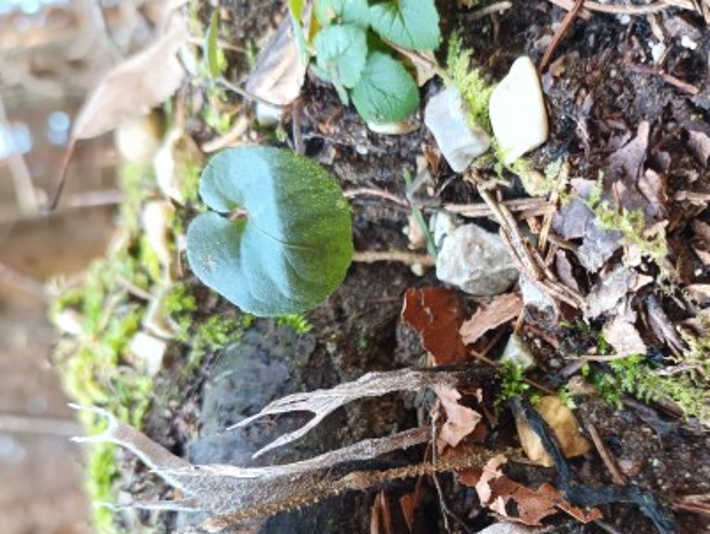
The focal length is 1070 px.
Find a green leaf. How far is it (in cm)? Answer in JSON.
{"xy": [271, 232], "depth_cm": 15.2}
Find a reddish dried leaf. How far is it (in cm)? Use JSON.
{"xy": [520, 495], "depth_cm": 15.1}
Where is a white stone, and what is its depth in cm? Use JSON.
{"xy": [518, 112], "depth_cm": 14.3}
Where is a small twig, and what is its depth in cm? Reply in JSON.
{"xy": [513, 205], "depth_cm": 15.0}
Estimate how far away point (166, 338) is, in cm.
18.0
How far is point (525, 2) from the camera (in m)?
0.146
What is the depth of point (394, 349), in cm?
16.8
